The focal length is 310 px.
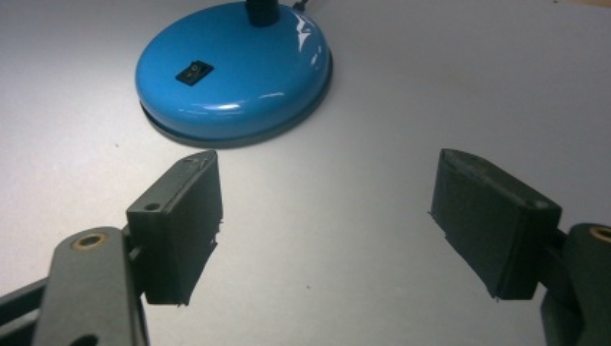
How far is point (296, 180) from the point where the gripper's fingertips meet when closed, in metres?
0.069

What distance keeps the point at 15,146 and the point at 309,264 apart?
0.706ft

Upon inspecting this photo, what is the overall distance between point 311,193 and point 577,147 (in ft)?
0.513

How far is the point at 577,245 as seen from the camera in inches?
2.45

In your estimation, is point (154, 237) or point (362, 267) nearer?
point (154, 237)

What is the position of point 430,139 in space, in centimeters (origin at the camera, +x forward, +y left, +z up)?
(19.1, -7.6, 2.0)

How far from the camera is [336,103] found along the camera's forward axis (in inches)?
8.43

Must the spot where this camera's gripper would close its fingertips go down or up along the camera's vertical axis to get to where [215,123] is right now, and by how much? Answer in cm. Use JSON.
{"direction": "up", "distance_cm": 3.6}

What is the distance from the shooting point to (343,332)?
0.133m

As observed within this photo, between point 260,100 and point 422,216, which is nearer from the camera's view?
point 422,216

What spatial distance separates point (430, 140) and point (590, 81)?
12.6 cm

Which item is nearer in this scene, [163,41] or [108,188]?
[108,188]

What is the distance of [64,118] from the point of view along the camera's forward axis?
222 mm

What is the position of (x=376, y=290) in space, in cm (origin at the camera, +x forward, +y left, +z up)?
(14.2, -3.3, -5.4)

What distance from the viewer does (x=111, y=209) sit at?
0.176 m

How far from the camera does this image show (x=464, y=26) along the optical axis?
0.256 meters

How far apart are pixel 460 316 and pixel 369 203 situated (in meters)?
0.065

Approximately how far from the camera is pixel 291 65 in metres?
0.204

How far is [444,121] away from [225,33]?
6.47 inches

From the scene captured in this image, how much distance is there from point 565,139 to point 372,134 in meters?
0.113

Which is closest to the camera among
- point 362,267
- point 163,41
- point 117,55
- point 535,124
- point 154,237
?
point 154,237

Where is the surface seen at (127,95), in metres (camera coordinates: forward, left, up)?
(0.232, 0.132, 0.057)

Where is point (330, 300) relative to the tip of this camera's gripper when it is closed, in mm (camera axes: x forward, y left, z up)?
(29, -3, -51)

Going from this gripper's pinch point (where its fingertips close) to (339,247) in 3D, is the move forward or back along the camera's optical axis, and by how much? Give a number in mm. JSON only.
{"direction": "forward", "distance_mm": 43}

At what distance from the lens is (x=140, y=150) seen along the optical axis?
7.91 inches

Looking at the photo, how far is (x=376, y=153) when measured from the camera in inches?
7.37

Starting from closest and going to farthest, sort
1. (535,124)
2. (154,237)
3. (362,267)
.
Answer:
(154,237)
(362,267)
(535,124)
